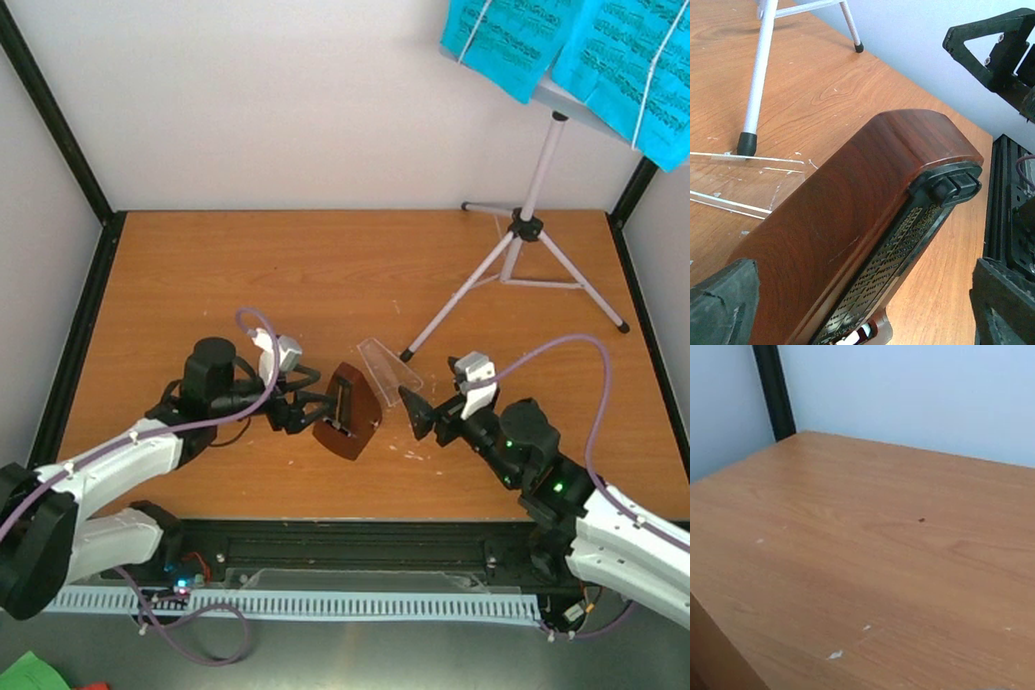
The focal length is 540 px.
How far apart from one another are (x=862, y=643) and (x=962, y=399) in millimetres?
395

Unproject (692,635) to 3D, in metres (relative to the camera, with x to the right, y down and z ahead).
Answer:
(-0.055, 0.039, 0.177)

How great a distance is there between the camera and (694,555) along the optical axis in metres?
0.591

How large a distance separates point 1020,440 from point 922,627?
1.102ft

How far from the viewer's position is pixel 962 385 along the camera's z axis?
27.21 inches

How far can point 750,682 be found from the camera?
21.2 cm

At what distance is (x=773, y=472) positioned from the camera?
0.774 m

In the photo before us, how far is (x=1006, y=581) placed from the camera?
0.466 m

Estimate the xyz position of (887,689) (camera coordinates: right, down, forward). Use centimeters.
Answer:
(1.8, 12.3, 37.4)

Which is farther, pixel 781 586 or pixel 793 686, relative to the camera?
pixel 781 586

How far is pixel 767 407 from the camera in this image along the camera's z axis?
94.1cm

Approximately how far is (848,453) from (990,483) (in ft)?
0.779

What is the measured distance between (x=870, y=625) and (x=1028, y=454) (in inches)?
13.67

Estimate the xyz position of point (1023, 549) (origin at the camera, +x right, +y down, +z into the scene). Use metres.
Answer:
(0.154, 0.030, 0.506)

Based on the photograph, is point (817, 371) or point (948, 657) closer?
point (948, 657)

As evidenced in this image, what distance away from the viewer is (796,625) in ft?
1.496

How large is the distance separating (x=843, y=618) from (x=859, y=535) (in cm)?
14.2

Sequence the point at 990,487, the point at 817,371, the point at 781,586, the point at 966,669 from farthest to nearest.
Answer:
the point at 817,371 > the point at 990,487 > the point at 781,586 > the point at 966,669

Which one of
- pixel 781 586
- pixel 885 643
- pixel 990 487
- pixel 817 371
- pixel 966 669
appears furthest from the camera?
pixel 817 371

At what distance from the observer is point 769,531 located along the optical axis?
615mm

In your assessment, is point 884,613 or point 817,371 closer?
point 884,613

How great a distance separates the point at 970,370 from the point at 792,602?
0.374 meters

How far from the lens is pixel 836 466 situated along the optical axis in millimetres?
757
